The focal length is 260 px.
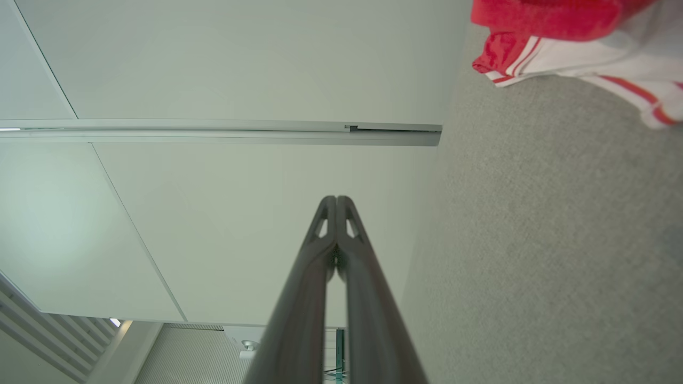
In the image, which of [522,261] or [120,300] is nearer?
[522,261]

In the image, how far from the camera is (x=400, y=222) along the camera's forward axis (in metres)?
0.915

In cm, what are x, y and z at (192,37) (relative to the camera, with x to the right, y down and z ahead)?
(-33.2, -34.9, 59.1)

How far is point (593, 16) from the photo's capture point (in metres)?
0.087

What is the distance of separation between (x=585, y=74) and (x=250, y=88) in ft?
2.170

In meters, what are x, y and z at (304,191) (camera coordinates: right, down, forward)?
(-0.108, 0.004, 0.840)

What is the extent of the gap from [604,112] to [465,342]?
0.249m

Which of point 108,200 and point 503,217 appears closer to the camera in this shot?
point 503,217

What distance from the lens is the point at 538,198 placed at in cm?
18.1

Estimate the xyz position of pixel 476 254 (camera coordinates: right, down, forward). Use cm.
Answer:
(13.6, 6.4, 26.0)

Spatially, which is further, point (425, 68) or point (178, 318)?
point (178, 318)

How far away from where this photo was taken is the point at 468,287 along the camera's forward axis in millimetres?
274

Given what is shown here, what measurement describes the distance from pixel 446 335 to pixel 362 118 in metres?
0.537

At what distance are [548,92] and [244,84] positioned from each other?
0.642m

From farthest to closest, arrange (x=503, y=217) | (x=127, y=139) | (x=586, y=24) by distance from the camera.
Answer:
1. (x=127, y=139)
2. (x=503, y=217)
3. (x=586, y=24)

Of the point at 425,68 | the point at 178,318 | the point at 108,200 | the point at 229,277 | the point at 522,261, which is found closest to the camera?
the point at 522,261

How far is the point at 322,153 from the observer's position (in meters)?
0.764

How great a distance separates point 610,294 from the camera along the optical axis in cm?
12.9

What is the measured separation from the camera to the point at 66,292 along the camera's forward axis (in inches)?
45.78

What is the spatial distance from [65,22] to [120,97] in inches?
7.43

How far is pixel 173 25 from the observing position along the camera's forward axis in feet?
1.894

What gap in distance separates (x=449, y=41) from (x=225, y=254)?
0.996 meters

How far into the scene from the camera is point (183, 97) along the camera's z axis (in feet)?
2.208
